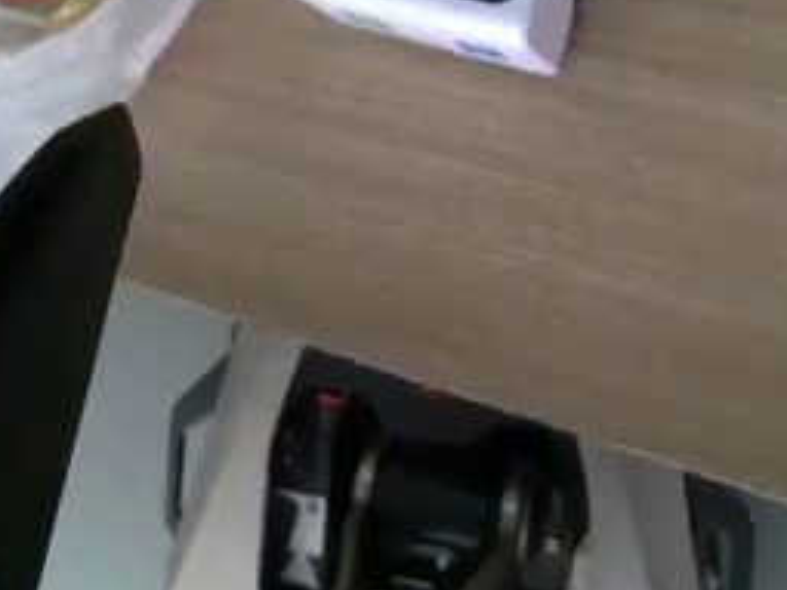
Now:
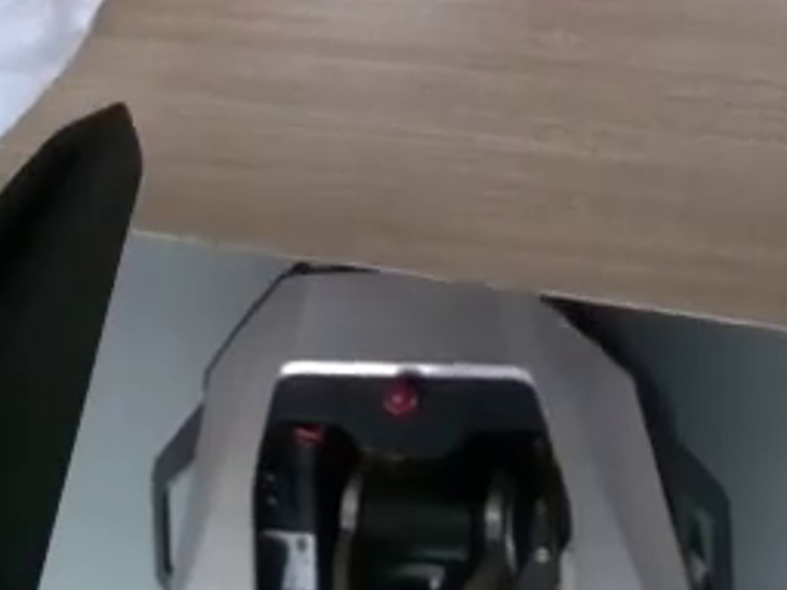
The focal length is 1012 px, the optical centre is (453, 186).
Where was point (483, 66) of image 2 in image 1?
[568, 189]
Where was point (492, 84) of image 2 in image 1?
[576, 211]
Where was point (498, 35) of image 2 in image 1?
[589, 157]
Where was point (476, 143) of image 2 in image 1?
[551, 273]
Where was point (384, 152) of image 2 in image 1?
[449, 265]
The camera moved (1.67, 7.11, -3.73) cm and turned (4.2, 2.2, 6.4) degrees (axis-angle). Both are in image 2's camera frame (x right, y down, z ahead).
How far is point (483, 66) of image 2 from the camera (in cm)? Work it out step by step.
Same point in image 1: (568, 189)
Lens distortion: small
Without the rotation = (568, 189) rotated by (-4.2, -2.2, -6.4) degrees = (533, 252)
Parallax in y = 252 − 66 = 186 px
Pixels from centre = 252 − 186 = 66 px
Depth = (focal length × move down − pixels from centre × move ahead) / parallax = (1012 × 7.11 − 66 × (-3.73)) / 186 = (7195.32 − (-246.18)) / 186 = 7441.5 / 186 = 40.0 cm
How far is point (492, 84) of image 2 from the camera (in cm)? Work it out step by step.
Same point in image 1: (576, 211)
Lens distortion: small
Without the rotation = (576, 211) rotated by (-4.2, -2.2, -6.4) degrees = (543, 273)
Parallax in y = 273 − 84 = 189 px
Pixels from centre = 273 − 186 = 87 px
Depth = (focal length × move down − pixels from centre × move ahead) / parallax = (1012 × 7.11 − 87 × (-3.73)) / 189 = (7195.32 − (-324.51)) / 189 = 7519.83 / 189 = 39.8 cm
